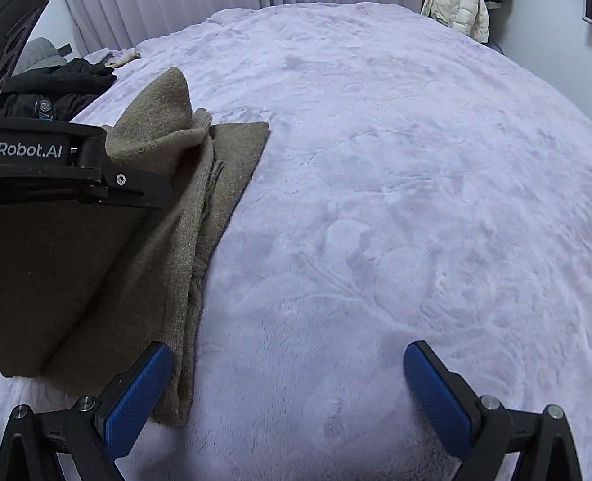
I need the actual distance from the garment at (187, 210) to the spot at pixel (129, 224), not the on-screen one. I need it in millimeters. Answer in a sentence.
Measured in 3D, the distance from the garment at (187, 210) to the spot at pixel (129, 224) is 36 millimeters.

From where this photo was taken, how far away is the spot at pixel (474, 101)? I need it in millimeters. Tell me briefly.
The depth of the spot at pixel (474, 101) is 254 millimeters.

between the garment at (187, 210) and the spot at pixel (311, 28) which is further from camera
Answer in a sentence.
Between the garment at (187, 210) and the spot at pixel (311, 28), the more distant from the lens is the spot at pixel (311, 28).

